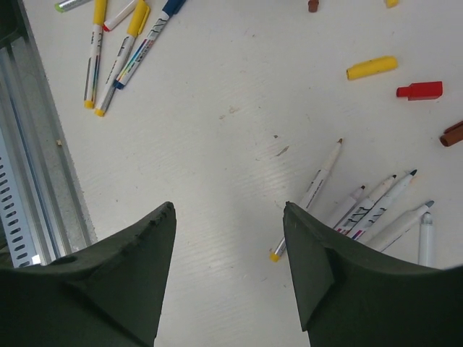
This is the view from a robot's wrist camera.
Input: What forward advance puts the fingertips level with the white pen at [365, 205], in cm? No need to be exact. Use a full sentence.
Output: The approach-axis offset between the TCP and the white pen at [365, 205] is 6 centimetres.
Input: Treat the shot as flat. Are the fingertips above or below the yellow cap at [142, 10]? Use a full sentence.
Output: In the shot, the fingertips are below the yellow cap at [142, 10].
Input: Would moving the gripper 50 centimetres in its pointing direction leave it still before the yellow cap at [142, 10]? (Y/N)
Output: N
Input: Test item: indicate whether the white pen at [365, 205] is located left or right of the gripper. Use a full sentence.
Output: To center on the white pen at [365, 205], the arm must translate right.
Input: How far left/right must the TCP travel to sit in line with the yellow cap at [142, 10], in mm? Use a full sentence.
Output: The off-center distance of the yellow cap at [142, 10] from the gripper centerline is 102 millimetres to the left.
